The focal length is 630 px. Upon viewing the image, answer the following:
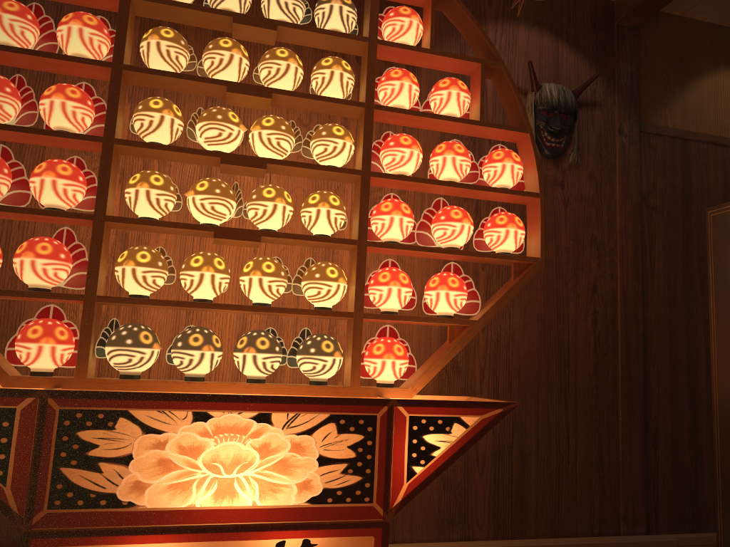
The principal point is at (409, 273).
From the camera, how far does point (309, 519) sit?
5.38 feet

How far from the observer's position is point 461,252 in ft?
6.57

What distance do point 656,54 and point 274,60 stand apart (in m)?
2.08

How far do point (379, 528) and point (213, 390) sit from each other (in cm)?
59

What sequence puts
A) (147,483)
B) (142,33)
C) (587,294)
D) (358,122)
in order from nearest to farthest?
1. (147,483)
2. (358,122)
3. (142,33)
4. (587,294)

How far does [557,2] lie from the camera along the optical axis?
9.83 ft

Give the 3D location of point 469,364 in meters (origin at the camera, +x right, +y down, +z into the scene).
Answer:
(0.25, 0.38, 2.62)

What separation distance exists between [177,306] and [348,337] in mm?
503

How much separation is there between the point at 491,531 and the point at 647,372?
3.30 ft

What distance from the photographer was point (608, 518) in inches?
107

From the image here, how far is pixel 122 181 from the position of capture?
7.65ft

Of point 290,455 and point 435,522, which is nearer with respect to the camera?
point 290,455

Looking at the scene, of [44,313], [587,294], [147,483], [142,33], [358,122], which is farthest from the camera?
[587,294]

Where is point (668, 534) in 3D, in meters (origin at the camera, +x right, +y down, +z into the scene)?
(1.13, 1.14, 2.74)

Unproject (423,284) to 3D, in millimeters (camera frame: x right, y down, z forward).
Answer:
(58, 46, 2612)

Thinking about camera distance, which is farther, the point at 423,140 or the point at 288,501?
the point at 423,140

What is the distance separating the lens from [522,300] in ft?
8.96

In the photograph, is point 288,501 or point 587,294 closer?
point 288,501

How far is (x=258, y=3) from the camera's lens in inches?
101

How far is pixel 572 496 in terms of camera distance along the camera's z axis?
267cm

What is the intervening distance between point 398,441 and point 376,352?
0.93 feet

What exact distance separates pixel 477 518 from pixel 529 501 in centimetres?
24

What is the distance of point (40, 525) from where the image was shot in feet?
4.82
